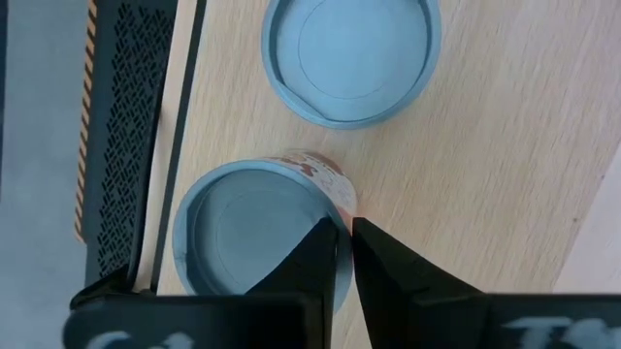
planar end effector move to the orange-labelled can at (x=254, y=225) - left: 31 millimetres / up: 0 millimetres
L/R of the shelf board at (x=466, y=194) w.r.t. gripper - right
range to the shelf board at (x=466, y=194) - 144 millimetres
